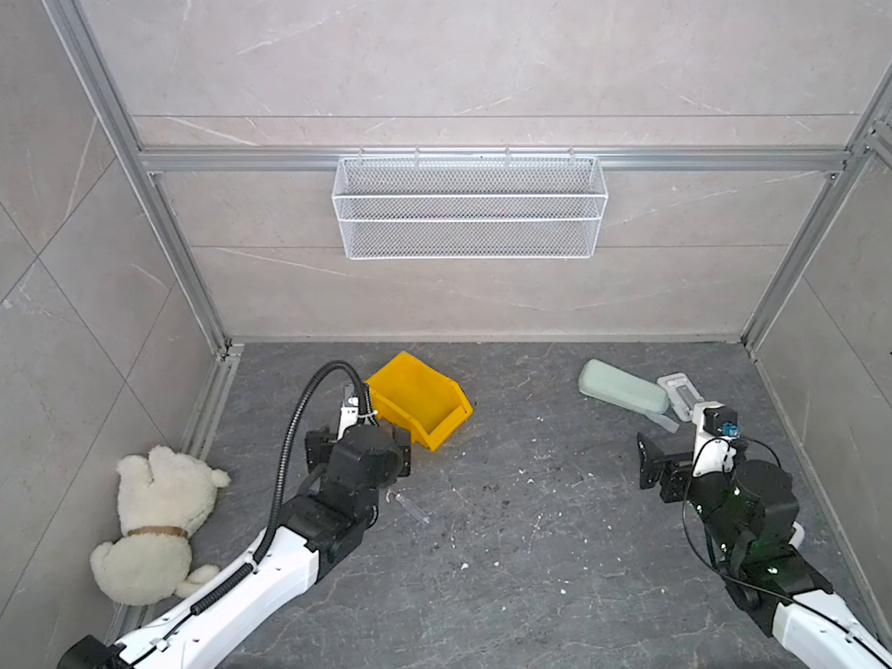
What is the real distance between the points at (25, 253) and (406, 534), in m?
0.671
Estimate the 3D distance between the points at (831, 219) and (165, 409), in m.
1.283
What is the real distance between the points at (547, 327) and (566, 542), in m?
0.512
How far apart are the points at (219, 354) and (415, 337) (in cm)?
44.6
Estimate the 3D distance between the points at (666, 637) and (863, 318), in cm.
63.2
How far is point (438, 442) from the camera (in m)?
1.030
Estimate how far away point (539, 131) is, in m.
0.917
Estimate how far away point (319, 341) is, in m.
1.248
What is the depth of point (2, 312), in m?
0.686
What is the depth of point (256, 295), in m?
1.169
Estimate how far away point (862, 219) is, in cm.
95.8
